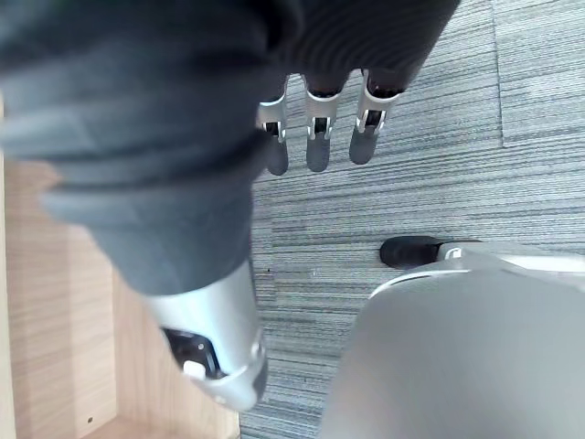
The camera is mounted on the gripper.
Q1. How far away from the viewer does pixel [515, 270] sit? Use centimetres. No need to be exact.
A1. 14 centimetres.

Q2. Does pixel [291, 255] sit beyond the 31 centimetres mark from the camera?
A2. Yes.

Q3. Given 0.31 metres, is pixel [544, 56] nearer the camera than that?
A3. No.

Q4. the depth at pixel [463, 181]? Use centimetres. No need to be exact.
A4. 52 centimetres.

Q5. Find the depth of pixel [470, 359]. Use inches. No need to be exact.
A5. 4 inches.

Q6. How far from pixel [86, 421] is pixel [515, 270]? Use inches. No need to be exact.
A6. 38 inches.

